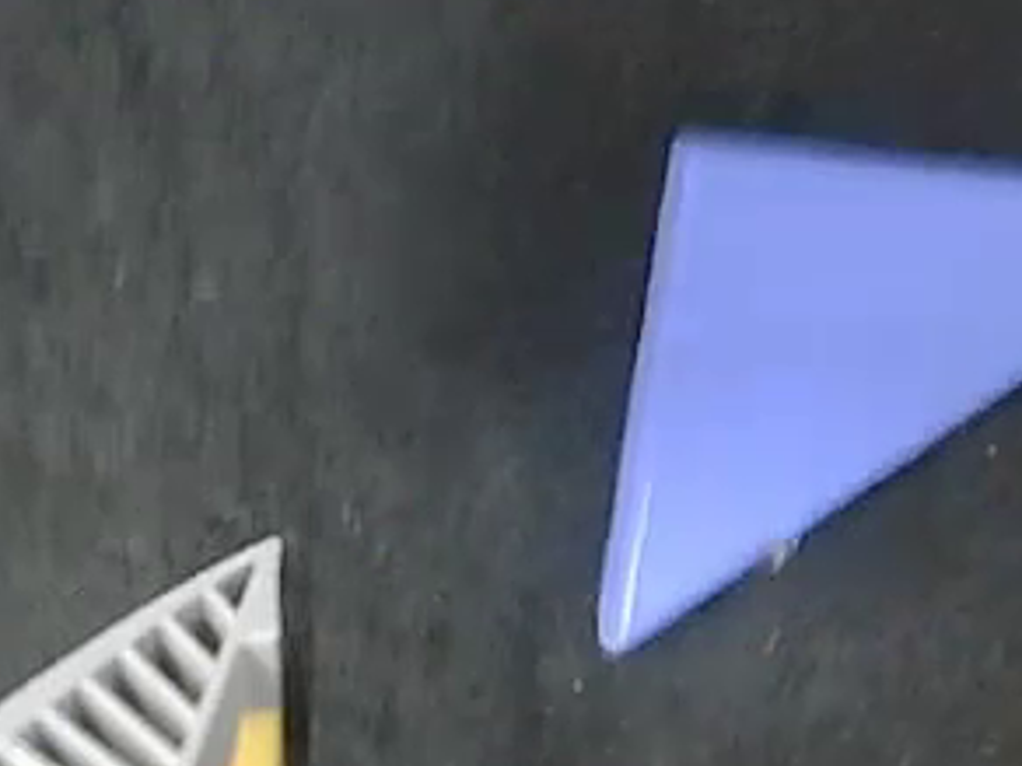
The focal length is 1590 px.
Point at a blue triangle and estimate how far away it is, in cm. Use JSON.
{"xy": [845, 299], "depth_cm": 13.1}
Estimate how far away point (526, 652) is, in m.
0.151
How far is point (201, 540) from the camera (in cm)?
15.0
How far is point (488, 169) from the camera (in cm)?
14.0
